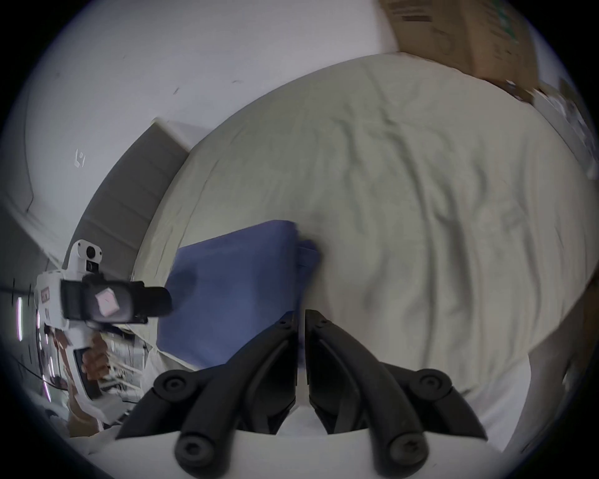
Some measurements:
> From this vantage point, how far off is the point at (267, 199)?
A: 0.139 m
B: 0.272 m
B
> Estimate how far from the lens the point at (167, 248) is.
A: 0.396 m
B: 0.743 m
A
> Depth check: which is nearer the camera, the point at (239, 192) or the point at (451, 237)?
A: the point at (451, 237)
B: the point at (239, 192)
A
> What's the straight distance from the point at (239, 192) over to the point at (305, 141)?
A: 0.160 m
B: 0.112 m
A
